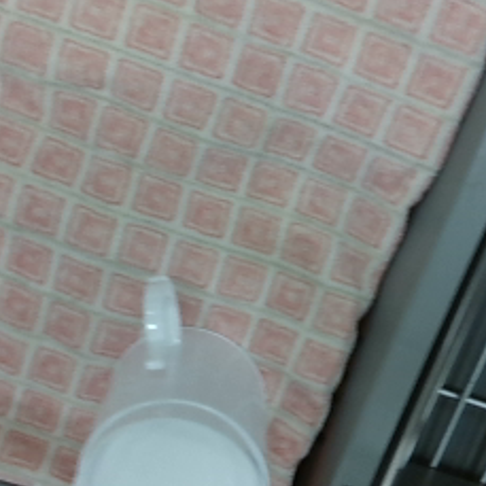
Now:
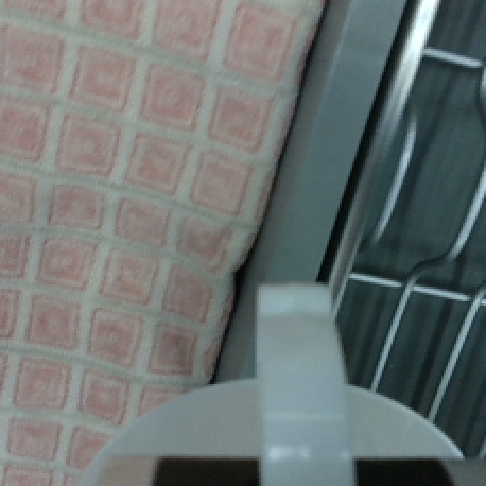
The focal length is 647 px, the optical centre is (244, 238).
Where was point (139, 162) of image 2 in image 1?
[346, 108]
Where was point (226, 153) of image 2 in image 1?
[418, 107]
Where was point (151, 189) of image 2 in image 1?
[352, 131]
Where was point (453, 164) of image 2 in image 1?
out of view
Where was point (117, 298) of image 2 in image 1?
[308, 216]
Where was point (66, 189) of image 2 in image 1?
[286, 124]
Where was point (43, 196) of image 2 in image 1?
[267, 127]
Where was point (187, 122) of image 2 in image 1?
[391, 80]
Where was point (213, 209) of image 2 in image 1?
[399, 150]
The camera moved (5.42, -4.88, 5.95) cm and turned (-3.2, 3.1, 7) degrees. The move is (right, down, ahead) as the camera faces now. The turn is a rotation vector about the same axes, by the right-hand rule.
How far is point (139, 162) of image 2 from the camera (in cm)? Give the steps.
In image 1: (346, 108)
Lens distortion: small
With the camera's turn undone = (346, 108) rotated by (3.2, -3.1, -7) degrees = (293, 62)
Shift in x = 293 - 139 = 154 px
Pixels from centre = 293 - 244 = 49 px
Depth = (focal length × move right - pixels from centre × move ahead) / shift = (647 × 5.42 - 49 × 5.95) / 154 = (3506.74 - 291.55) / 154 = 3215.19 / 154 = 20.9 cm
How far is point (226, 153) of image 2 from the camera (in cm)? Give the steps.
In image 1: (418, 107)
Lens distortion: small
With the camera's turn undone = (418, 107) rotated by (3.2, -3.1, -7) degrees = (364, 53)
Shift in x = 364 - 226 = 138 px
Pixels from centre = 364 - 244 = 120 px
Depth = (focal length × move right - pixels from centre × move ahead) / shift = (647 × 5.42 - 120 × 5.95) / 138 = (3506.74 - 714) / 138 = 2792.74 / 138 = 20.2 cm
